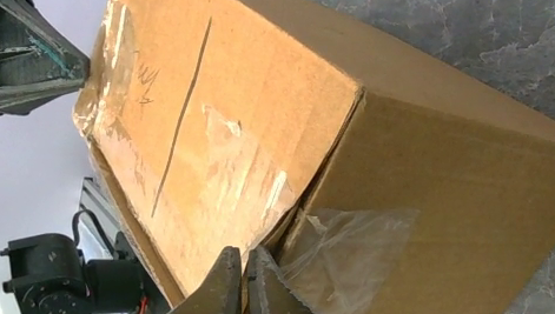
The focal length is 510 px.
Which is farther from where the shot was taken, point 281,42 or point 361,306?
point 361,306

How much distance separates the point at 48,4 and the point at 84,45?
74 millimetres

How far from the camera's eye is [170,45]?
0.214 metres

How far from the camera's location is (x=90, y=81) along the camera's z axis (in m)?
0.279

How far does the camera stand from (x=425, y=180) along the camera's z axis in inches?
6.16

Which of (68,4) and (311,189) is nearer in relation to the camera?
(311,189)

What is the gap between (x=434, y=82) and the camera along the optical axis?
192 mm

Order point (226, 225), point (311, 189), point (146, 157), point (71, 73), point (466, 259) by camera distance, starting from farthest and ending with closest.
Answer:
point (71, 73), point (146, 157), point (466, 259), point (226, 225), point (311, 189)

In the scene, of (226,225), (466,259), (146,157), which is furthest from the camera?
(146,157)

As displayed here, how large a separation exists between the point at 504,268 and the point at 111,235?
584 mm

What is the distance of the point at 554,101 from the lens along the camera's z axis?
0.815ft

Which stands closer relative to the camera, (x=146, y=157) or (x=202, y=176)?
(x=202, y=176)

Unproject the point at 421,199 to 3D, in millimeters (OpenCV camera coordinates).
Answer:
(44, 13, 160)

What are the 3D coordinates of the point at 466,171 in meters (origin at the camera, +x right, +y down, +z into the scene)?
(0.060, 0.005, 0.165)

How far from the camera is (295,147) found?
0.143 meters

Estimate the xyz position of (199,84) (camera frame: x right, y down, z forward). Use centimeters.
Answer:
(-2.9, -2.7, 19.0)

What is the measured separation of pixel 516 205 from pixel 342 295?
3.13 inches

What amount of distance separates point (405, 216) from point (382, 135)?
3.7 cm

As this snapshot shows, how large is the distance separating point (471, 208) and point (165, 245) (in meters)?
0.116

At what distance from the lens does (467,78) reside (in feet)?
0.860

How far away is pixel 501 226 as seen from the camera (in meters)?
0.198

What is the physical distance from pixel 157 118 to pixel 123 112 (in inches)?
1.54

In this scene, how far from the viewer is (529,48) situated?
0.859 feet
